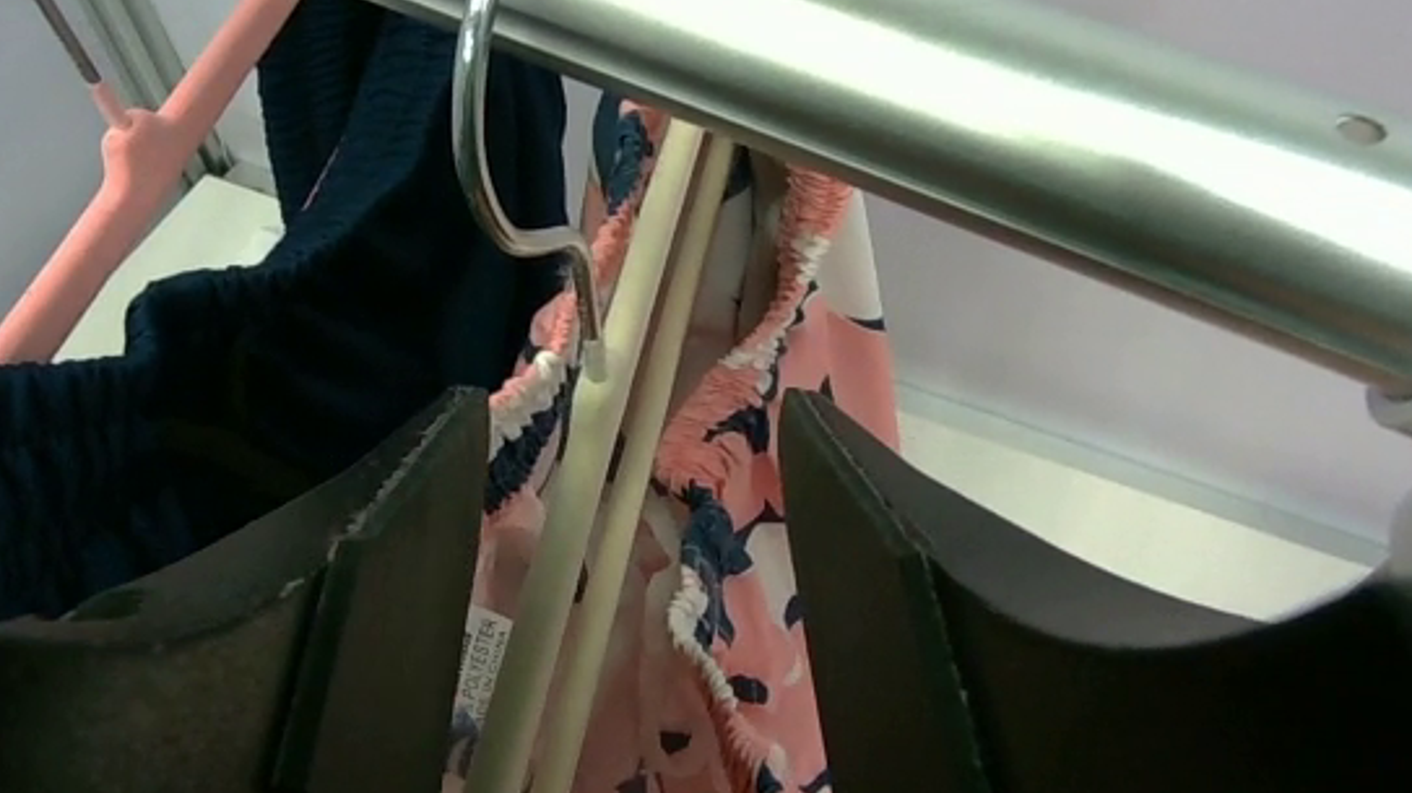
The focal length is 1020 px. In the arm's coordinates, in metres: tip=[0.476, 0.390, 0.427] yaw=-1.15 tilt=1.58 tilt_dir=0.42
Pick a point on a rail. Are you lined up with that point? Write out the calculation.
Rail: pixel (890, 37)
Spot straight below the gripper: (627, 414)
Error right in the picture: about 0.024 m
Error up in the picture: about -0.016 m (as if seen from straight overhead; perspective puts the point's pixel above the landing spot)
Picture right, in the arm's axes = (cos(yaw), sin(yaw)) = (cos(-1.15), sin(-1.15)) = (0.408, -0.913)
Picture up, in the arm's axes = (-sin(yaw), cos(yaw)) = (0.913, 0.408)
Move = error right * picture right + error up * picture up = 0.024 * (0.408, -0.913) + (-0.016) * (0.913, 0.408) = (-0.005, -0.028) m
Goal = tip + move = (0.476, 0.390) + (-0.005, -0.028) = (0.471, 0.362) m
Length of the move = sqrt((-0.005)^2 + (-0.028)^2) = 0.028 m
Lined up (within 0.02 m)? 0.028 >= 0.02, so no
